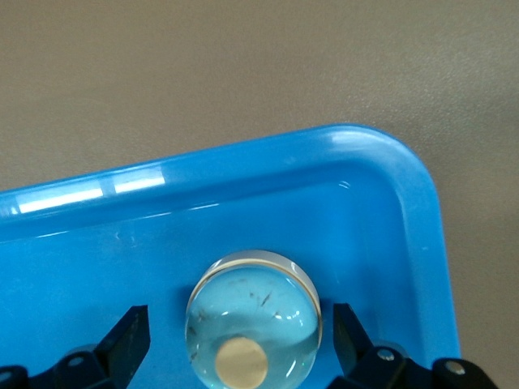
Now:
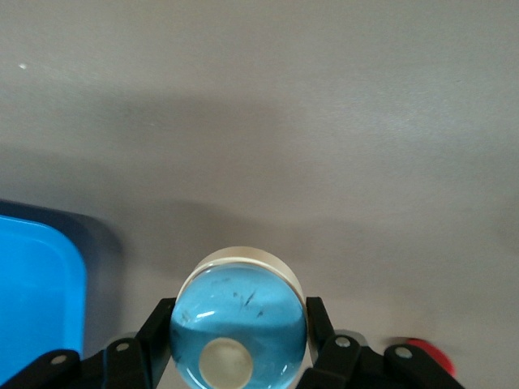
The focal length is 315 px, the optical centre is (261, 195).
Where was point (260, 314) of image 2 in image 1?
moved
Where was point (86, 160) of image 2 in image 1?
[332, 33]
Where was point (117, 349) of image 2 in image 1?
on the gripper
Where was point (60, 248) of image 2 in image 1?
[379, 152]
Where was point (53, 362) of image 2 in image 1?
on the gripper
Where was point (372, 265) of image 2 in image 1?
out of view
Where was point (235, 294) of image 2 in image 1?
moved
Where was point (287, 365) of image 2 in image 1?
moved
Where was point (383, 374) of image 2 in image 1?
on the gripper
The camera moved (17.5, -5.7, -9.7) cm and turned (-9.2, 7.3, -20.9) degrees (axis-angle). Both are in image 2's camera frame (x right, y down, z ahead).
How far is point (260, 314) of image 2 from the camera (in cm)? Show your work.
Match in image 1: it moved, so can't triangulate
Depth ~ 11.5 cm
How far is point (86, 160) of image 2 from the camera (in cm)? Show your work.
Match in image 1: (332, 33)
Lens distortion: small
With the camera's turn undone = (332, 33) rotated by (9.2, -7.3, 20.9) degrees = (361, 3)
Parallax in x = 361 - 86 = 275 px
Pixels from centre = 361 - 261 = 100 px
Depth = (focal length * move right - pixels from centre * move ahead) / parallax = (315 * 17.5 - 100 * (-9.7)) / 275 = (5512.5 - (-970)) / 275 = 6482.5 / 275 = 23.6 cm
